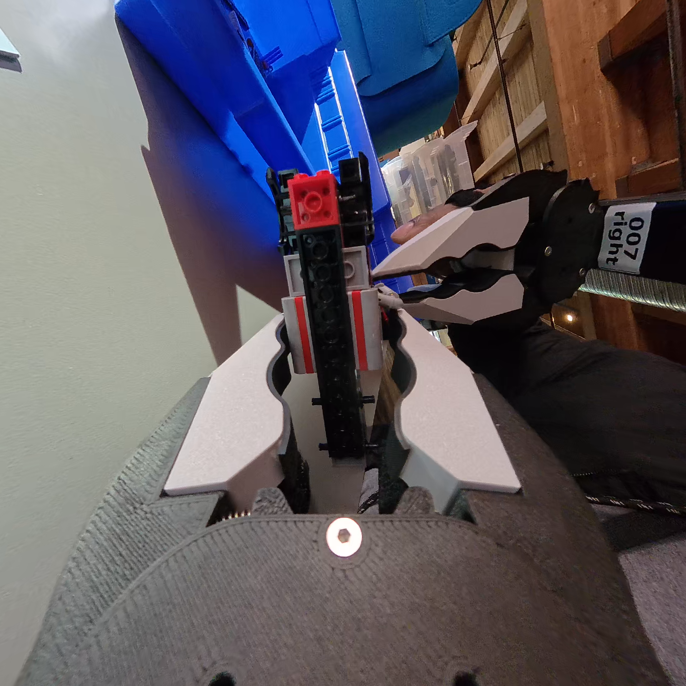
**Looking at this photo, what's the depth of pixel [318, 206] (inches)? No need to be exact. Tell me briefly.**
From the lens, pixel [318, 206] is about 4in away.

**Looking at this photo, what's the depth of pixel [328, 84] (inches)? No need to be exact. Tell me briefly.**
From the lens, pixel [328, 84] is about 14in away.

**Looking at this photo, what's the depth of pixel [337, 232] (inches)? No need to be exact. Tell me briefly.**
From the lens, pixel [337, 232] is about 4in away.

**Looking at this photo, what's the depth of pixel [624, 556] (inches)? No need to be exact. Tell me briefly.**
From the lens, pixel [624, 556] is about 7in away.

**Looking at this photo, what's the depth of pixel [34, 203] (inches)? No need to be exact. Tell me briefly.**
From the lens, pixel [34, 203] is about 3in away.

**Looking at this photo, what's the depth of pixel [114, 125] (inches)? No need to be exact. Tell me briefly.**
From the lens, pixel [114, 125] is about 5in away.

